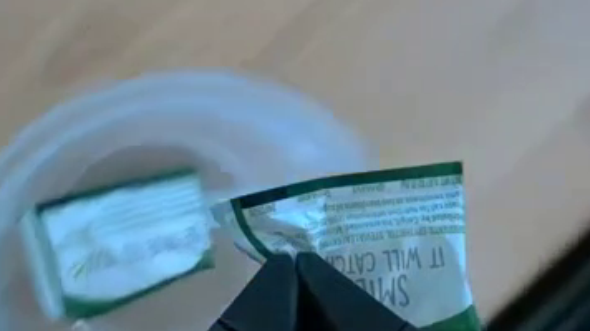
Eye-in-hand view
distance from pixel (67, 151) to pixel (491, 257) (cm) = 16.0
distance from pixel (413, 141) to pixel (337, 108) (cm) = 3.2
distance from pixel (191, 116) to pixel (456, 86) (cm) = 9.3
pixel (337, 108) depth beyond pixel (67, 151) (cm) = 2.9
